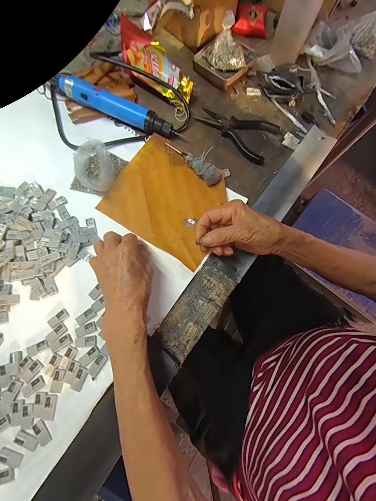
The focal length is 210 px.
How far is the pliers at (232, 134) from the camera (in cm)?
38.9
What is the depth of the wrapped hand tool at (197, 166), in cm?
35.5
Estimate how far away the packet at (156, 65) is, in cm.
35.7
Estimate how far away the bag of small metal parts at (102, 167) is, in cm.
34.0
